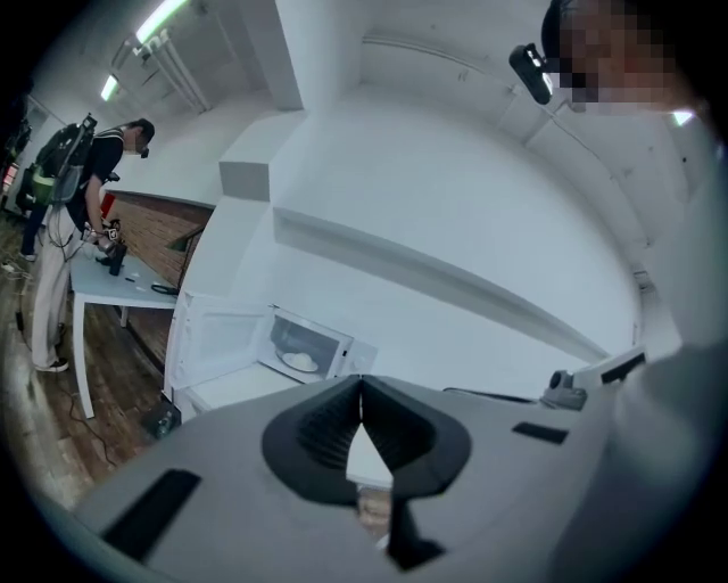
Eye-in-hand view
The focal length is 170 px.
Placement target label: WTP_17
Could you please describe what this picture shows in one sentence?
A wide fisheye view past a gripper's dark jaws shows a white room with an open microwave, a person wearing a backpack working at a small table, and another person close by at the upper right.
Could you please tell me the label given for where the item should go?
The placement target label is WTP_17.
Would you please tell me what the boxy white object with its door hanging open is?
A microwave
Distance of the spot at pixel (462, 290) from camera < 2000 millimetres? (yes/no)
yes
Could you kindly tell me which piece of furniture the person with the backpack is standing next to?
A small table
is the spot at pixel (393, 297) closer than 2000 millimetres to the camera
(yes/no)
yes
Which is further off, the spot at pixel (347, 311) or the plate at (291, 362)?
the spot at pixel (347, 311)
